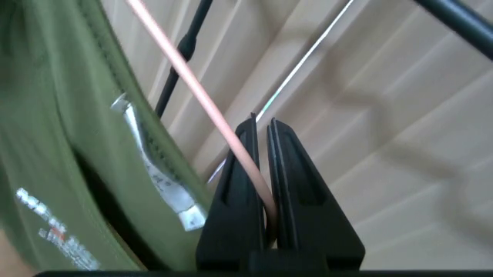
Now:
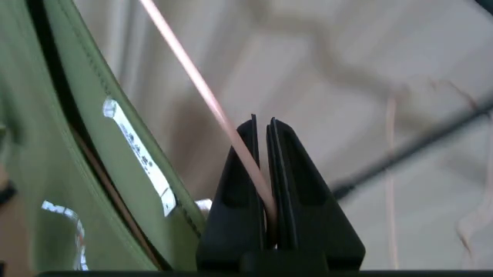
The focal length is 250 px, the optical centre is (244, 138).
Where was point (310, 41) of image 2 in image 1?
[427, 177]
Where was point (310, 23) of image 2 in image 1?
[433, 162]
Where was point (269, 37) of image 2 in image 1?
[383, 161]
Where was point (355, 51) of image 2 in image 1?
[481, 201]
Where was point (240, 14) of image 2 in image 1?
[360, 136]
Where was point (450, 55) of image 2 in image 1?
out of view
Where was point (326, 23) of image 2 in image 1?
[452, 166]
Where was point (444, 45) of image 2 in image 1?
out of view
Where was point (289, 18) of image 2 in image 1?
[410, 152]
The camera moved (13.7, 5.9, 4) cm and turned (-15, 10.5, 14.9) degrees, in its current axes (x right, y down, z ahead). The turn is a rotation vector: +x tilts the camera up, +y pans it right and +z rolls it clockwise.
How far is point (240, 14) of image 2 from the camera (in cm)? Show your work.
Match in image 1: (360, 136)
Lens distortion: small
With the camera's turn undone = (360, 136) rotated by (15, -10.5, -14.9) degrees = (300, 48)
Disparity in x = 300 - 240 = 60 px
Pixels from centre = 300 - 244 = 56 px
Depth = (focal length · move right - pixels from centre · move ahead) / disparity = (250 · 13.7 - 56 · 4) / 60 = (3425 - 224) / 60 = 3201 / 60 = 53.4 cm
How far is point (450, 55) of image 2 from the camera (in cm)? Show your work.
Match in image 1: out of view, so can't triangulate
Depth ≈ 49.0 cm
